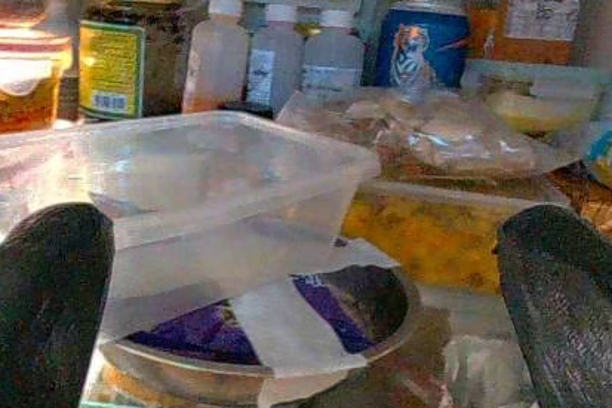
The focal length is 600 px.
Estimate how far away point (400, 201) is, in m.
0.331
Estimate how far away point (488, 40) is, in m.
0.423
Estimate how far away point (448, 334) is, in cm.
36.4
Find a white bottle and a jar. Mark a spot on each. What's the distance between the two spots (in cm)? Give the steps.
White bottle: pixel (332, 52), depth ~ 44.0 cm
Jar: pixel (134, 27), depth ~ 34.5 cm
Offset across the image ~ 12.7 cm
Depth offset = 44.0 - 34.5 = 9.5 cm
Total distance = sqrt(offset across the image**2 + depth offset**2) = sqrt(12.7**2 + 9.5**2) = 15.9 cm
